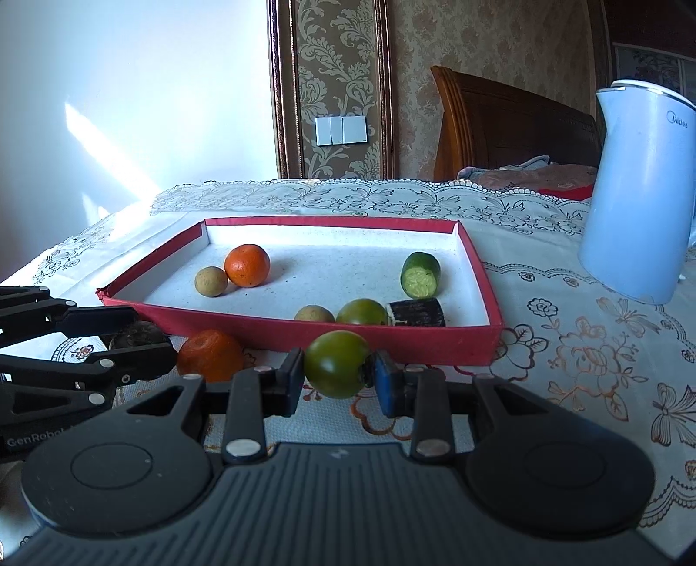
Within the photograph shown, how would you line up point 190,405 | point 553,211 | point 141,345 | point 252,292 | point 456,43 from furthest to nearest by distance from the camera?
point 456,43 → point 553,211 → point 252,292 → point 141,345 → point 190,405

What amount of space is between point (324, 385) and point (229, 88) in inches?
37.39

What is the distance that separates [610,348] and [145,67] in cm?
113.7

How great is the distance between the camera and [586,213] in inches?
18.53

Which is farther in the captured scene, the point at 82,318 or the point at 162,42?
the point at 162,42

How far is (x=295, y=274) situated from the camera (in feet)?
1.045

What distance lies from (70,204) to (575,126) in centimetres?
261.8

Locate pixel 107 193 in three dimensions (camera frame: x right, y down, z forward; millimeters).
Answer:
(-704, -247, 780)

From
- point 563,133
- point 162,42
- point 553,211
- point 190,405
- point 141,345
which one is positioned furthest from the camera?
point 563,133

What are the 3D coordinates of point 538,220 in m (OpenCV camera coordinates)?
(0.321, -0.088, 0.444)

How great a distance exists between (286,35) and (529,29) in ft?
4.800

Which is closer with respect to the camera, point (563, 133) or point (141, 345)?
point (141, 345)

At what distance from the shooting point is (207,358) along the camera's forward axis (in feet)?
0.589

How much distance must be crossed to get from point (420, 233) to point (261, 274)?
176 mm

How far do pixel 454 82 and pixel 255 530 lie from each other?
4.462 ft

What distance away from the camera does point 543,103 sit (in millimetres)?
1333

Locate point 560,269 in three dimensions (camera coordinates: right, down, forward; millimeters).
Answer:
(246, -6, 298)

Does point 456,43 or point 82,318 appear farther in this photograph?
point 456,43

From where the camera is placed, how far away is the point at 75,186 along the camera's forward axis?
0.715m

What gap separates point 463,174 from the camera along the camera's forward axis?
3.564 ft

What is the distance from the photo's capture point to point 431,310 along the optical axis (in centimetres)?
20.0

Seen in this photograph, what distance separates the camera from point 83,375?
0.102 m

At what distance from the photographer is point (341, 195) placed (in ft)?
1.882
